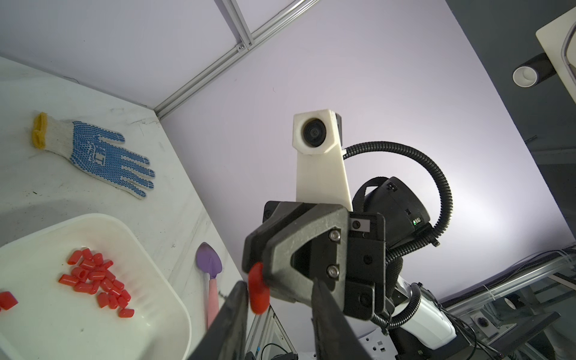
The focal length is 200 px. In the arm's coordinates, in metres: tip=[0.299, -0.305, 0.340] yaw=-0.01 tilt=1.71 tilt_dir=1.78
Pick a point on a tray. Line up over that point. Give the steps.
Tray: pixel (174, 299)
Spot straight below the gripper: (283, 292)
Gap right in the picture ~ 0.059 m (as if seen from straight overhead; perspective puts the point's pixel left of the landing spot)
Gap up in the picture ~ 0.212 m (as if seen from straight overhead; perspective puts the point's pixel below the landing spot)
Picture right, in the arm's axes = (cos(yaw), sin(yaw)) = (cos(-0.01), sin(-0.01)) = (1.000, -0.010)
Picture up, in the arm's axes = (-sin(yaw), cos(yaw)) = (0.010, 1.000)
Move = gap right * picture right + gap up * picture up = 0.059 * (1.000, -0.010) + 0.212 * (0.010, 1.000) = (0.061, 0.211) m
Goal = tip + move = (0.299, -0.305) + (0.061, 0.211) = (0.360, -0.094) m
Distance to move = sqrt(0.061**2 + 0.211**2) = 0.220 m
Lined up before the move (within 0.02 m)? 0.220 >= 0.02, so no
